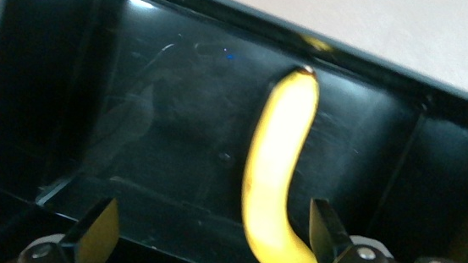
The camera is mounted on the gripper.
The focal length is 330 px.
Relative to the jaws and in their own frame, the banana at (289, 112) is 51 mm to the right, 40 mm up and 88 mm forward.
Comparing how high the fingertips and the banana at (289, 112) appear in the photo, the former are lower.
